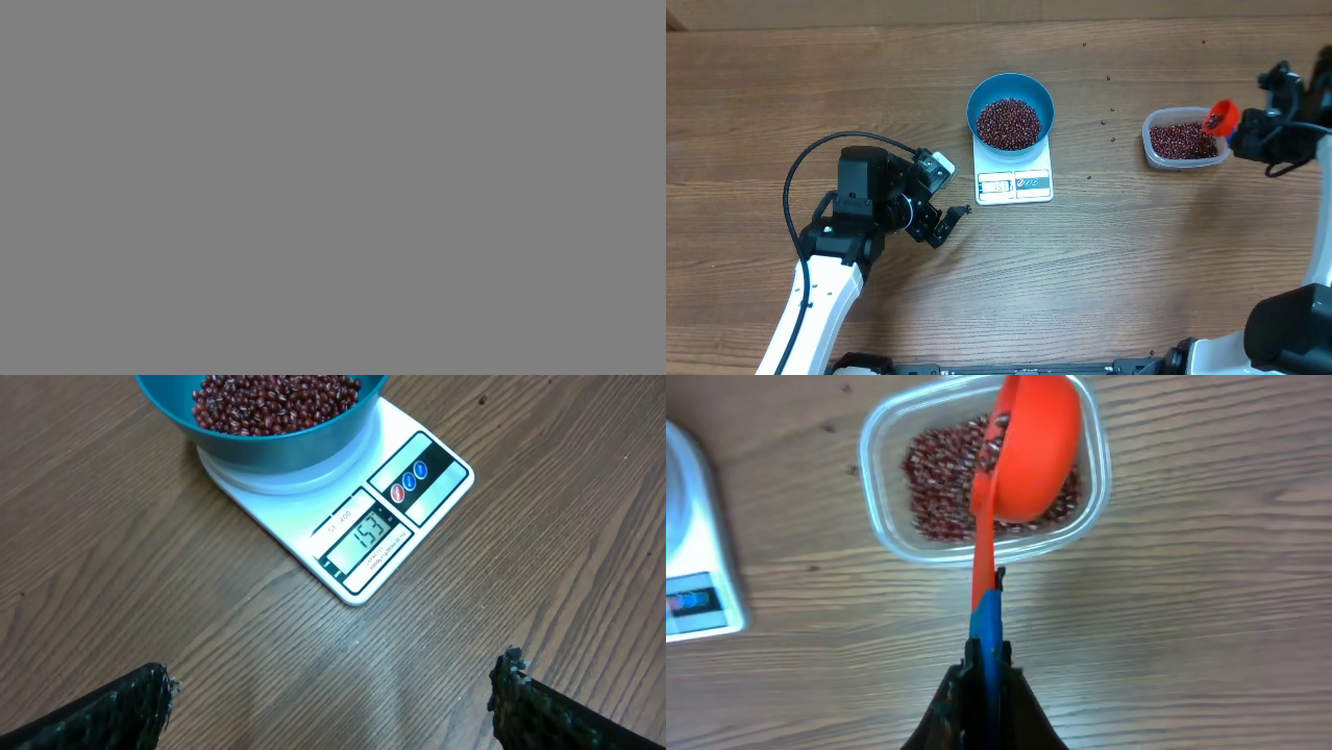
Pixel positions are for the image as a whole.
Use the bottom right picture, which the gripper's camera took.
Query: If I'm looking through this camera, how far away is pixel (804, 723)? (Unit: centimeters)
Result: 33.5
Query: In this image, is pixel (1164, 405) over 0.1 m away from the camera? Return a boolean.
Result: True
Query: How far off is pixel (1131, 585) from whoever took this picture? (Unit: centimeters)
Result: 28.3
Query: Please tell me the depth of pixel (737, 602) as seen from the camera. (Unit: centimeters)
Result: 31.6
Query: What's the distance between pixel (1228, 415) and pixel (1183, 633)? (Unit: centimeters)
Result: 17.7
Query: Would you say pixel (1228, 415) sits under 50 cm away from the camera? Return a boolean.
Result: True
